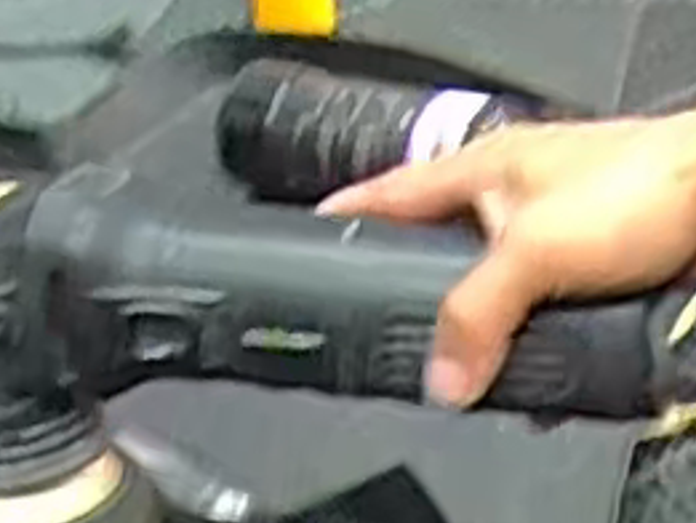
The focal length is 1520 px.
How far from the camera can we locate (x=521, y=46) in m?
1.19

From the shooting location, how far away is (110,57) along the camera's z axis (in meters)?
1.17

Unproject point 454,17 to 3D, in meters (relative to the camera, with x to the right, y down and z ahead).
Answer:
(0.085, -0.194, 1.199)

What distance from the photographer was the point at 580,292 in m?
0.46

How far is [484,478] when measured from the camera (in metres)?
0.72

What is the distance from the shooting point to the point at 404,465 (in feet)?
2.36

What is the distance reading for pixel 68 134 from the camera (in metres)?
1.03

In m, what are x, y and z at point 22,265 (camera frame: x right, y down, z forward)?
(-0.109, 0.001, 0.521)

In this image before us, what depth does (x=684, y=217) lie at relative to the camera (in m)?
0.45

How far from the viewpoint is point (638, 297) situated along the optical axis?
47.5cm

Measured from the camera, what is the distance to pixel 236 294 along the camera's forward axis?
1.682ft

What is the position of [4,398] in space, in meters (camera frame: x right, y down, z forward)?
(-0.119, 0.047, 0.544)
